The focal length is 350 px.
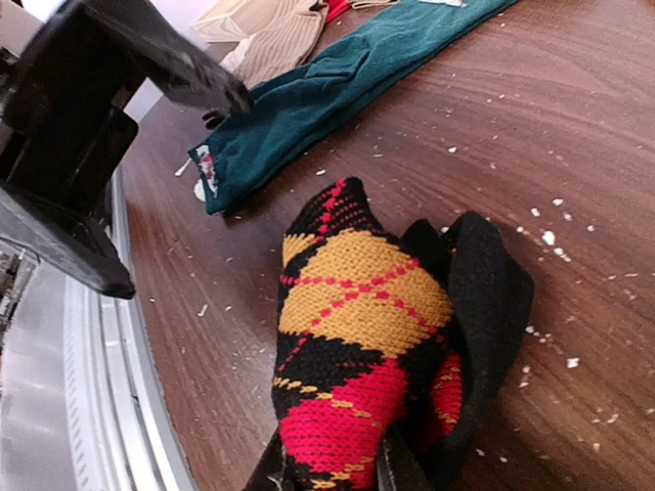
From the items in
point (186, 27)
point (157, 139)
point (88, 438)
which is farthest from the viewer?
point (186, 27)

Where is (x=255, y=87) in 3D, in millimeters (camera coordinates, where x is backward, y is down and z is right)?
(-232, -114, -57)

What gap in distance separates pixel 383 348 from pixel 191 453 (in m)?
0.132

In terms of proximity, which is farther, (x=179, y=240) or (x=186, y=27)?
(x=186, y=27)

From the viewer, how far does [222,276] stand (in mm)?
189

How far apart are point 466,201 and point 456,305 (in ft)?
0.195

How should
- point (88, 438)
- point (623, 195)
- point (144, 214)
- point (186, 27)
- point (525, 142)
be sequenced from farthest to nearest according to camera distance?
1. point (186, 27)
2. point (144, 214)
3. point (88, 438)
4. point (525, 142)
5. point (623, 195)

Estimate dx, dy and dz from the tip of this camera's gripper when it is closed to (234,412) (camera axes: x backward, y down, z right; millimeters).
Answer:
(-49, 22, -46)

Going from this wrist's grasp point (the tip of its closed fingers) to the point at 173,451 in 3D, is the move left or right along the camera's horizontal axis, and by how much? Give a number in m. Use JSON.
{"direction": "left", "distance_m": 0.086}

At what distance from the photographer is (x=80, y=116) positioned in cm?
11.0

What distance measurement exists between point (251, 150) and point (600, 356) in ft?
0.684

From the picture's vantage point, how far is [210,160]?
225 millimetres

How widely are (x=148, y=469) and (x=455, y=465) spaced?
0.168 m

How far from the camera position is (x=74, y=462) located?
0.615ft

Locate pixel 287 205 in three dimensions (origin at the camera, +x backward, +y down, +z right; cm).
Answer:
(-18.8, -2.1, -2.5)

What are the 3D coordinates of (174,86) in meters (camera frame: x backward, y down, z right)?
(-0.120, -0.063, -0.064)

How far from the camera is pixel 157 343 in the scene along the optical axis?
0.195 meters

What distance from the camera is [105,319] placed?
0.820 feet

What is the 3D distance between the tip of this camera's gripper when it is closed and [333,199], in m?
0.067

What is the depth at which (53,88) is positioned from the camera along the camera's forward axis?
0.092 m

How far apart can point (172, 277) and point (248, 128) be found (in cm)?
11.6

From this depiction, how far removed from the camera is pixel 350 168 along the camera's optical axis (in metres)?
0.176

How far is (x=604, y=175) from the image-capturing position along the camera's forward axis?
103 millimetres

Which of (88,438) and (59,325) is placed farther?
(59,325)

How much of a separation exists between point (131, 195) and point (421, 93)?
1.077 feet

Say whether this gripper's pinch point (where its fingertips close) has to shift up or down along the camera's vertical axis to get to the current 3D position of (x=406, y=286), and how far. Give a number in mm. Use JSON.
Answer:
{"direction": "up", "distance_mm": 44}

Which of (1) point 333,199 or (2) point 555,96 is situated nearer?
(1) point 333,199
